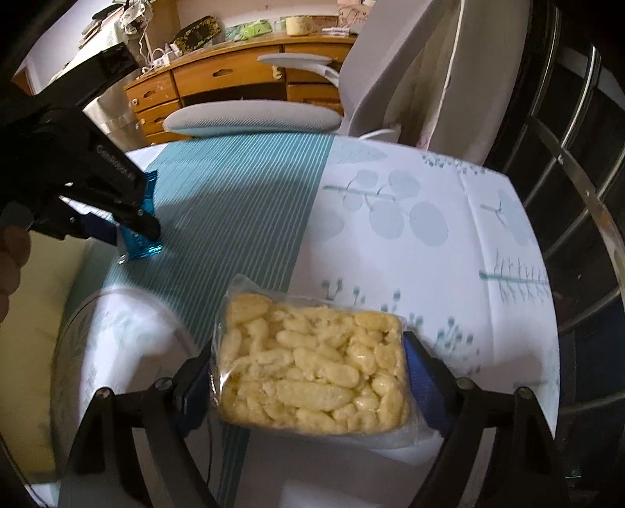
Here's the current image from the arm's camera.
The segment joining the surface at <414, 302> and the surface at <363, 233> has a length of 6 cm.
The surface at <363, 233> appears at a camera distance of 16 cm.
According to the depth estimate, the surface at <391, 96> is 26 cm from the camera.
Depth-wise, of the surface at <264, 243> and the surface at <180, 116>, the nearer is the surface at <264, 243>.
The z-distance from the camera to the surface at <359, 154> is 21 cm.
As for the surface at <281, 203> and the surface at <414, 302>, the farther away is the surface at <281, 203>.
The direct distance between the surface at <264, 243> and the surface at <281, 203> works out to 4 cm.
